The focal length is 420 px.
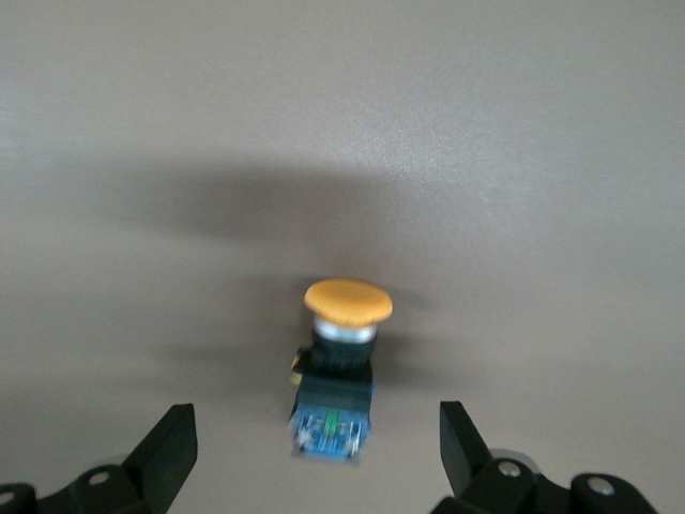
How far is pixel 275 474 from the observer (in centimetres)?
22.7

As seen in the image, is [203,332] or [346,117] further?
[203,332]

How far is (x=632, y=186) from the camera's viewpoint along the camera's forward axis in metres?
0.194

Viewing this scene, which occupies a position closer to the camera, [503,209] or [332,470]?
[503,209]

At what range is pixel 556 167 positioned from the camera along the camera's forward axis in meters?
0.192

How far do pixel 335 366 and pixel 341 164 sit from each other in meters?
0.094

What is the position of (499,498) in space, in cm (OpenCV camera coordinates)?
(3.5, 5.4, 9.3)

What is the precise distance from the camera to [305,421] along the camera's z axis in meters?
0.188

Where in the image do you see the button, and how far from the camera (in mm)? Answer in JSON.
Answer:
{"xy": [339, 369], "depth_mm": 191}

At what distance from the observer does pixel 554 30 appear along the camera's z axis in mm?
181

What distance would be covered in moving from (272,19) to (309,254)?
106 mm

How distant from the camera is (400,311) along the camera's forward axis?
0.682ft

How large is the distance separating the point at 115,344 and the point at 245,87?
14.5 cm

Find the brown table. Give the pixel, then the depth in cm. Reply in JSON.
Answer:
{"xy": [514, 129], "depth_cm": 18.9}

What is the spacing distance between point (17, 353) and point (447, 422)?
22.0 cm

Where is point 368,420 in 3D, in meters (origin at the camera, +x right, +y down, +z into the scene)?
(0.011, 0.074, 0.188)

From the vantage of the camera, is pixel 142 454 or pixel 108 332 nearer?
pixel 142 454

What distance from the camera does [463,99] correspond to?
18.7 centimetres

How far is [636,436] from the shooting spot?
220mm
